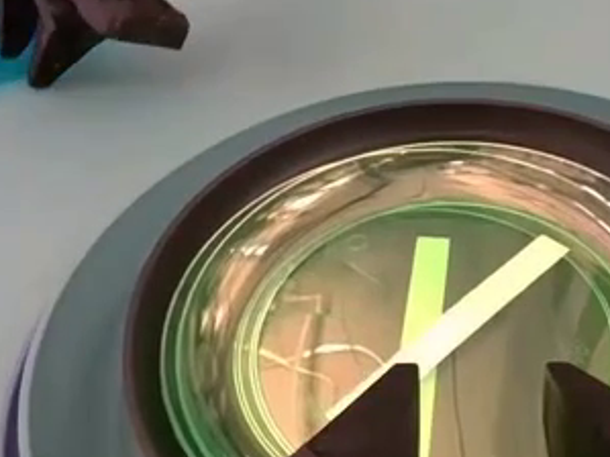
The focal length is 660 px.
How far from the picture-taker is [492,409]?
175 millimetres

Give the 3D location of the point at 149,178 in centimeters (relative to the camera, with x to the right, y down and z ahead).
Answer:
(-7.6, -2.4, 35.3)

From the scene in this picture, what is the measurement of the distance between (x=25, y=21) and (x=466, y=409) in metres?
0.40

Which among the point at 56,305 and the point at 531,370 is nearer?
the point at 531,370

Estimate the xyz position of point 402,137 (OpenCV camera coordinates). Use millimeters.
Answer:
(37, -34, 246)

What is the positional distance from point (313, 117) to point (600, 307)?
13.0cm

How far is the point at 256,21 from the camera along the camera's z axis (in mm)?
482

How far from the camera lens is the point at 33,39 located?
1.537ft

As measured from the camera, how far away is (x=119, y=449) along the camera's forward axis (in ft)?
0.61

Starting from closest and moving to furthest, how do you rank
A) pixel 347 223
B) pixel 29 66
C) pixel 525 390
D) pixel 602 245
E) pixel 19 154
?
pixel 525 390
pixel 602 245
pixel 347 223
pixel 19 154
pixel 29 66

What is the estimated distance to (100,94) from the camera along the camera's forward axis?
1.428 ft

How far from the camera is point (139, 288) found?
20.8 cm

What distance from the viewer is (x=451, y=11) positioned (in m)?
0.45

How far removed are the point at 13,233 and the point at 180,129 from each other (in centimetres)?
10.1

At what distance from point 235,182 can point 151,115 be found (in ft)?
0.60

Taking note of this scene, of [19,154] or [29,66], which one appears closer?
[19,154]

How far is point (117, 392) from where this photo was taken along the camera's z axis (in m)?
0.20

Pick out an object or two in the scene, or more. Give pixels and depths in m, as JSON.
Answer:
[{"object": "bright green translucent plate", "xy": [433, 349], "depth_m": 0.193}]
